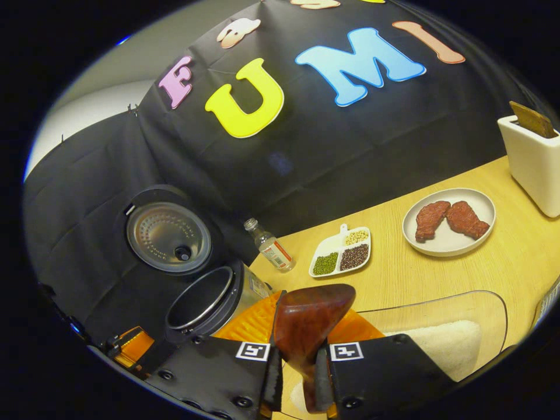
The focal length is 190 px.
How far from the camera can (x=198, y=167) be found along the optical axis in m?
0.78

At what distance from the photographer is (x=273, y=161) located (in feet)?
2.13

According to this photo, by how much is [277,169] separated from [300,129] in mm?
181

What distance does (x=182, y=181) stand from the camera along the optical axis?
2.729 ft

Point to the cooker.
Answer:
(205, 300)

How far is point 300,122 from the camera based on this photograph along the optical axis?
0.55 metres

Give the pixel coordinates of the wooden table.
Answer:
[508, 263]

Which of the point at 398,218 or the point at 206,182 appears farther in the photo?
the point at 206,182

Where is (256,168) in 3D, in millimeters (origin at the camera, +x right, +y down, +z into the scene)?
(-88, -177, 686)

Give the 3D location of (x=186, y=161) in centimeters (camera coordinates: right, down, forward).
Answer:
(-44.9, -26.2, 79.2)

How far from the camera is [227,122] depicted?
62.8cm

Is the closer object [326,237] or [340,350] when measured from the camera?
[340,350]

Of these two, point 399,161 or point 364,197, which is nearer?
point 399,161

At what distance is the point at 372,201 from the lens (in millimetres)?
584

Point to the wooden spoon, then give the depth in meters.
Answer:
(307, 321), 0.063 meters

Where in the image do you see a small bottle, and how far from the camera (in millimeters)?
(273, 248), 526 millimeters

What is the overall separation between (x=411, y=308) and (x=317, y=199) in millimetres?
517

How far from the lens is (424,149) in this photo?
0.43m

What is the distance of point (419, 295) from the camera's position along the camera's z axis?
210mm

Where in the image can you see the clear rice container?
[445, 341]

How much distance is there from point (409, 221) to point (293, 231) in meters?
0.48

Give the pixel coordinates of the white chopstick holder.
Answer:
(538,163)

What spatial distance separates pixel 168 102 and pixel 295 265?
1045 mm
